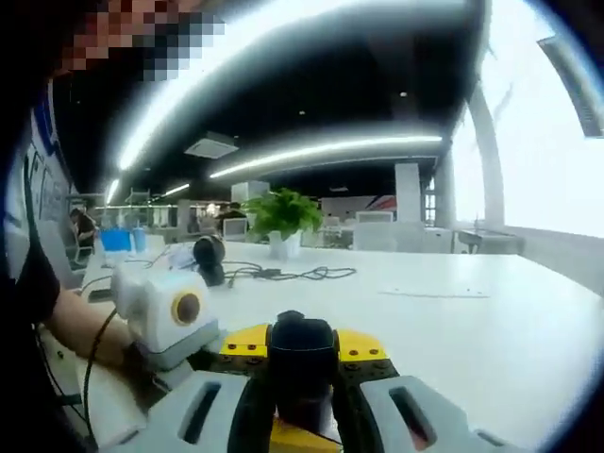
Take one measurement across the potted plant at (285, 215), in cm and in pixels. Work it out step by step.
True size ≈ 26.8 cm
Opposite edges: (262, 236), (307, 197)
Size in pixels = √((307 - 262)² + (236 - 197)²) = 60 px
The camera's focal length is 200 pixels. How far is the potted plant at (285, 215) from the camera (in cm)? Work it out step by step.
Distance from the camera = focal length × true size / size in pixels = 200 × 26.8 / 60 = 89.3 cm
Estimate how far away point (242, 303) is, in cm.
40.7
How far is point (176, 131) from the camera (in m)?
2.671
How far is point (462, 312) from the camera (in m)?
0.292
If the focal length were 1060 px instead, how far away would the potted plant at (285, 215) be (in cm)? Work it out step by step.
Distance from the camera = focal length × true size / size in pixels = 1060 × 26.8 / 60 = 473.5 cm
